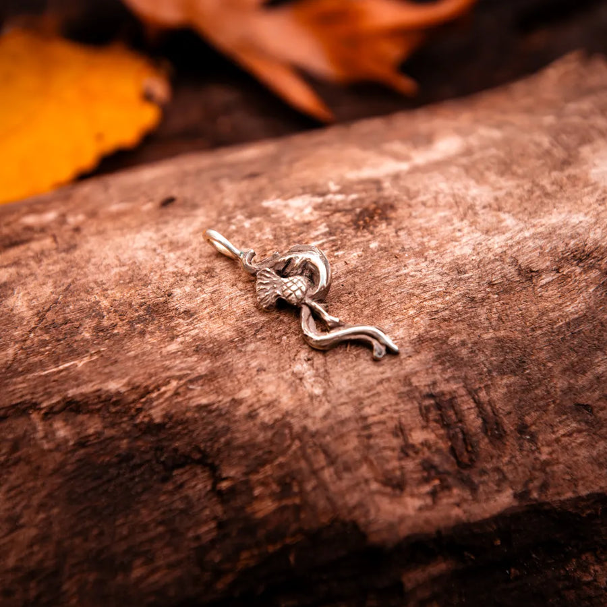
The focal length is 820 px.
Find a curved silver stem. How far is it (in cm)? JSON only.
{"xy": [345, 335], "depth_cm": 12.7}
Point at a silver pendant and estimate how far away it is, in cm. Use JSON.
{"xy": [303, 293], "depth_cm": 13.2}
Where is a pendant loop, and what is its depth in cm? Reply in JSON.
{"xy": [223, 245], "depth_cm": 13.9}
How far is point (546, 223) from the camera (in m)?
0.140
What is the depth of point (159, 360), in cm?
12.7
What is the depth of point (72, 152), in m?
0.178
